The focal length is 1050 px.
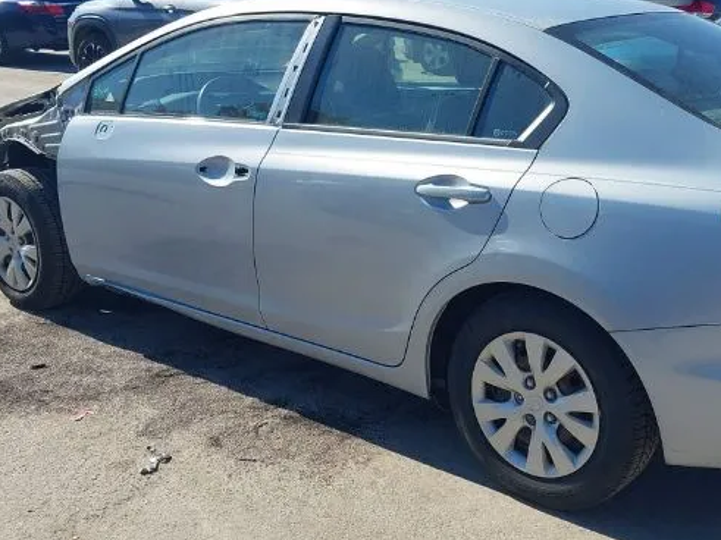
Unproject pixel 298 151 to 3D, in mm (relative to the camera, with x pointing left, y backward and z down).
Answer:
(227, -3905, -439)

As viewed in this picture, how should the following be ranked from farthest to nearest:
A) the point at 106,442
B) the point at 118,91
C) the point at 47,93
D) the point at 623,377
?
the point at 47,93, the point at 118,91, the point at 106,442, the point at 623,377

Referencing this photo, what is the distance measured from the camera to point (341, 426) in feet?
13.6

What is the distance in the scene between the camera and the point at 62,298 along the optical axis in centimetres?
530

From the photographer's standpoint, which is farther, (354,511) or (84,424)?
(84,424)

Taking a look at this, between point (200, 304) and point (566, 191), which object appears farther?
point (200, 304)

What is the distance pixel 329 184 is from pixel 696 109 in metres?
1.30

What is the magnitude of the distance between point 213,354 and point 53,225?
3.32 ft

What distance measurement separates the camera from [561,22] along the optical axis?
360 centimetres

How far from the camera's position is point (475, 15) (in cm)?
364

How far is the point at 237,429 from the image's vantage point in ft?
13.5

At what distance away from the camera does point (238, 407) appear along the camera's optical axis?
4315mm

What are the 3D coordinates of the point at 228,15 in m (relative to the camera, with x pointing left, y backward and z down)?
(0.55, -4.37, -1.06)

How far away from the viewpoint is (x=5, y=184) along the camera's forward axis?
5262mm

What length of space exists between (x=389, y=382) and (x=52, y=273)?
2.08 m

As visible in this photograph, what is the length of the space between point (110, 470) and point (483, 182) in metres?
1.69

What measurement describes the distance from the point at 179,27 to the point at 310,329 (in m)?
1.52

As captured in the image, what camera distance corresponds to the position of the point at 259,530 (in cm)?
344

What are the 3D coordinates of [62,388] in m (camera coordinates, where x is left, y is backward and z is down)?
(1.24, -4.56, 0.49)

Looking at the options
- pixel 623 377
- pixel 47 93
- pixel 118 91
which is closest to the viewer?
pixel 623 377

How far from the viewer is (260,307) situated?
13.6 ft

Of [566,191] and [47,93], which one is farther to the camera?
[47,93]

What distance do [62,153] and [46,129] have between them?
32 cm
